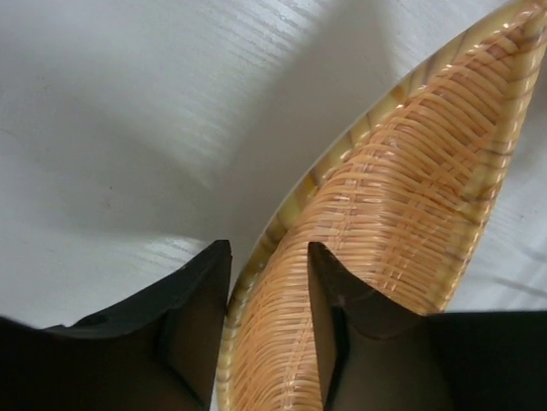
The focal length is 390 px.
From the camera, the spot at pixel (278, 318) is more distant than the spot at pixel (229, 15) by 6 centimetres.
From the camera, the spot at pixel (404, 247) is more distant than the spot at pixel (487, 175) by 4 centimetres.
From the camera, the spot at pixel (307, 326) is more distant than the spot at pixel (227, 211) by 4 centimetres.
Along the camera's viewing axis, the spot at pixel (186, 99) is 13 centimetres out.
